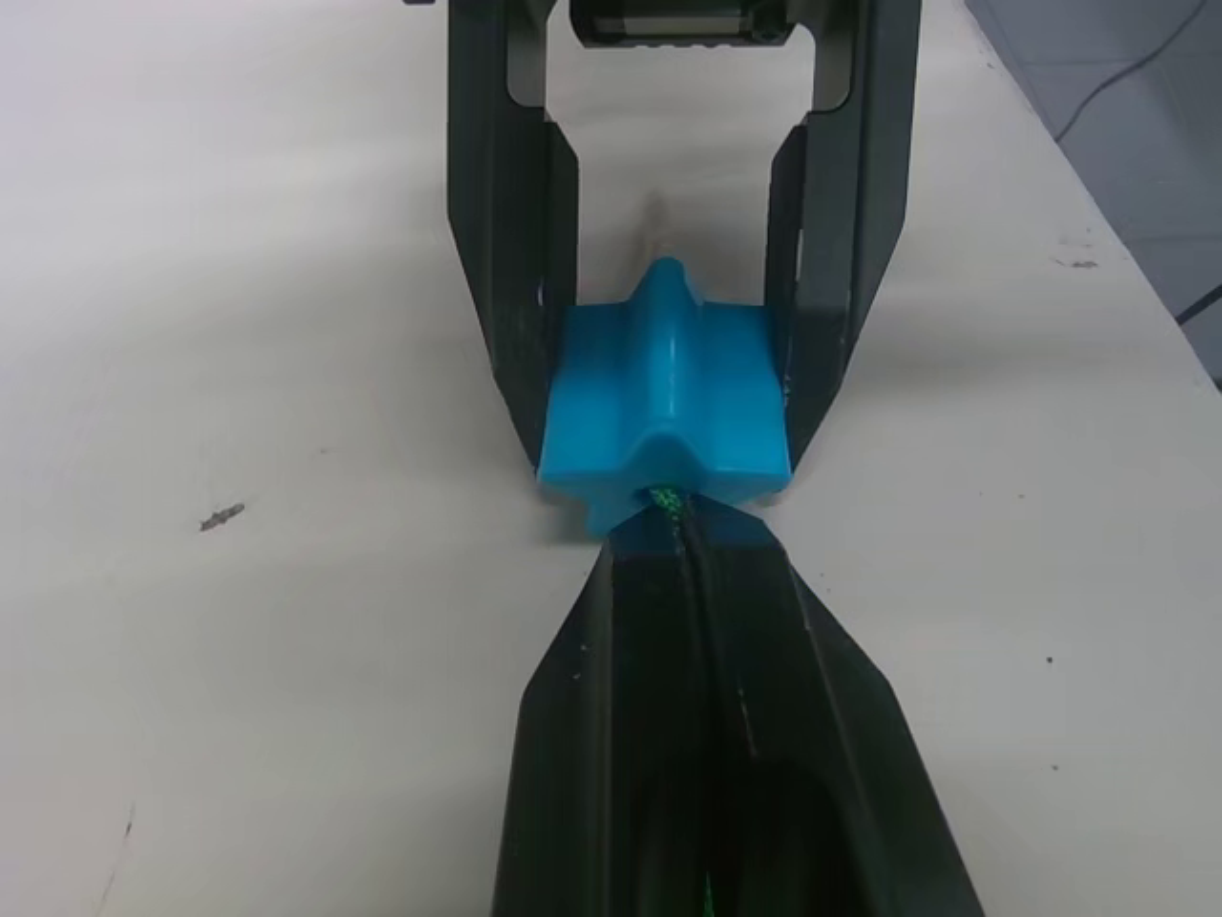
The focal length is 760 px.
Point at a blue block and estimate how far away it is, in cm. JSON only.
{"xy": [669, 400], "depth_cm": 9.0}
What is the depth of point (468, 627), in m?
0.11
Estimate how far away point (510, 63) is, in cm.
9.8
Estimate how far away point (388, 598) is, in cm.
11.0
